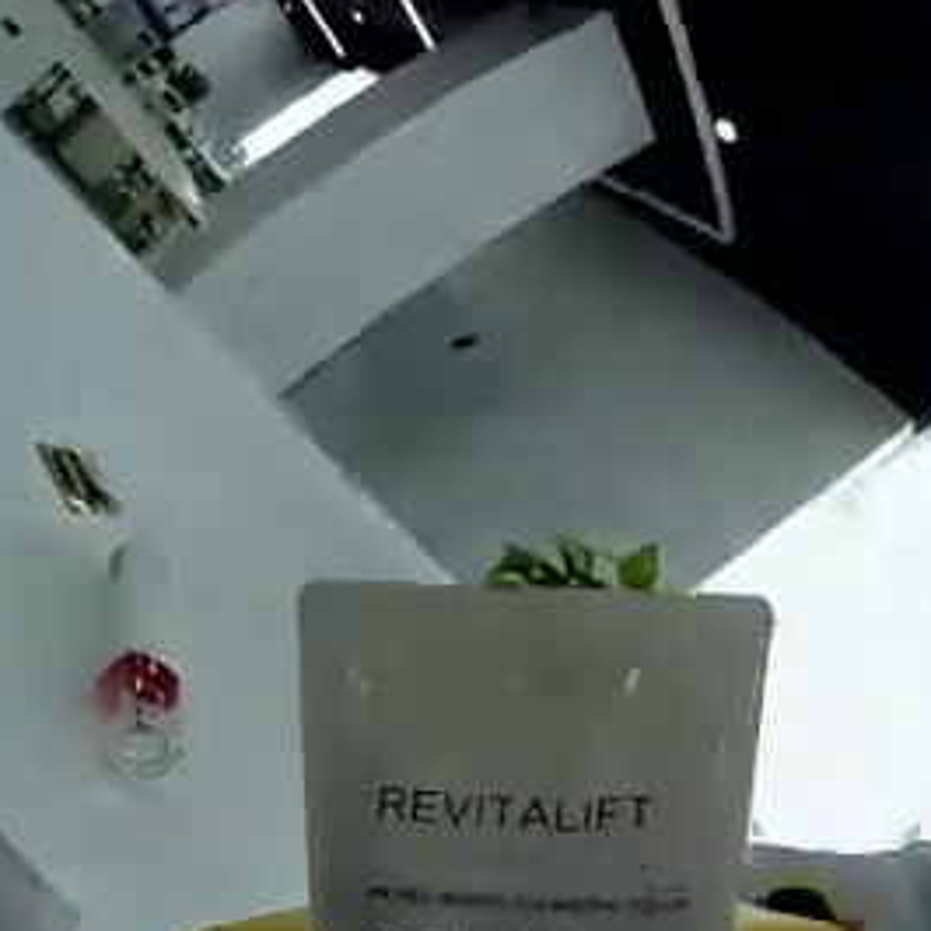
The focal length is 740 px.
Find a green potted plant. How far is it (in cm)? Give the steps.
Pixel: (575, 565)
Endpoints: (495, 561), (660, 569)
Size in pixels = sqrt((660 - 495)^2 + (569 - 561)^2) = 165 px
Real size: about 28.9 cm
Depth = focal length * real size / size in pixels = 740 * 28.9 / 165 = 129.6 cm
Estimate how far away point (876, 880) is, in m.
0.157
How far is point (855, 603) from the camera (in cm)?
257.7
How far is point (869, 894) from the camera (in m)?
0.153
